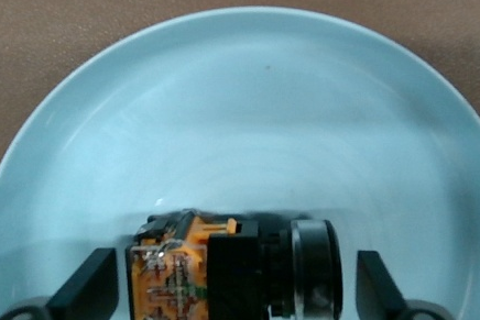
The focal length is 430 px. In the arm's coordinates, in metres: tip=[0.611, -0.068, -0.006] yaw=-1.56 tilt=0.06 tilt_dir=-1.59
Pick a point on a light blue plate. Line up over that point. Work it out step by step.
Light blue plate: at (239, 109)
Spot straight below the gripper: (236, 275)
Offset right in the picture ≈ 0.003 m
Offset up in the picture ≈ 0.065 m
Picture right, in the arm's axes = (cos(yaw), sin(yaw)) = (cos(-1.56), sin(-1.56)) = (0.011, -1.000)
Picture up, in the arm's axes = (-sin(yaw), cos(yaw)) = (1.000, 0.011)
Move = offset right × picture right + offset up × picture up = 0.003 × (0.011, -1.000) + 0.065 × (1.000, 0.011) = (0.065, -0.002) m
New position = tip + move = (0.611, -0.068) + (0.065, -0.002) = (0.676, -0.070) m
Distance to move = √(0.065² + (-0.002)²) = 0.065 m
Lined up already (within 0.02 m)? 0.065 ≥ 0.02, so no
